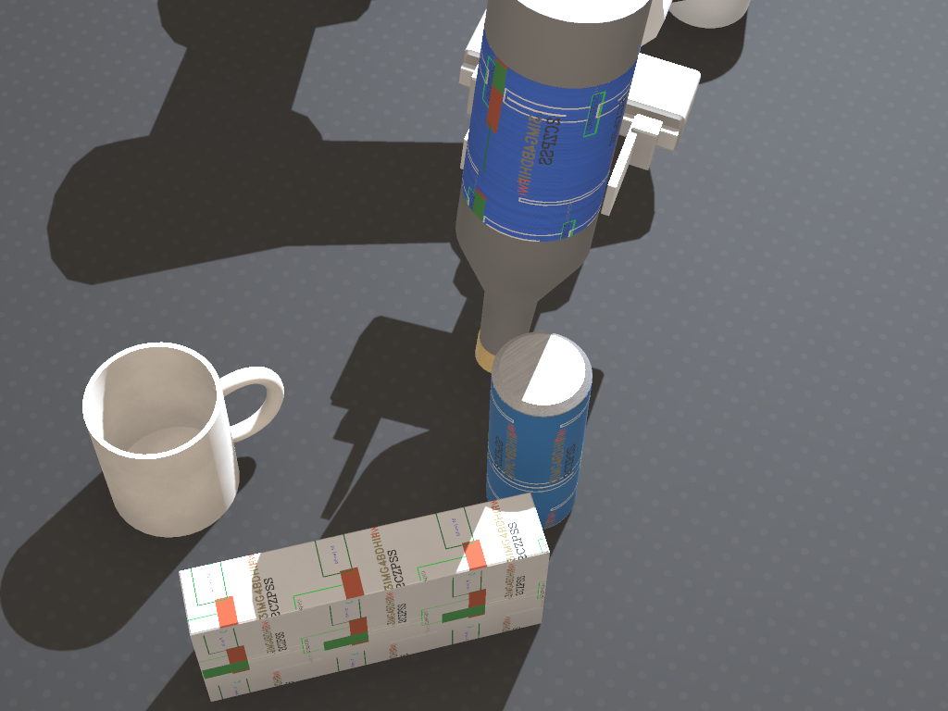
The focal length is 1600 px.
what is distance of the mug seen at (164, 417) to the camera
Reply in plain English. Depth: 95.4 cm.
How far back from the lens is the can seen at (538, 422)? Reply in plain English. Roughly 83.0 cm from the viewpoint.
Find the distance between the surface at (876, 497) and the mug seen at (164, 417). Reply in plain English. roughly 42.6 cm
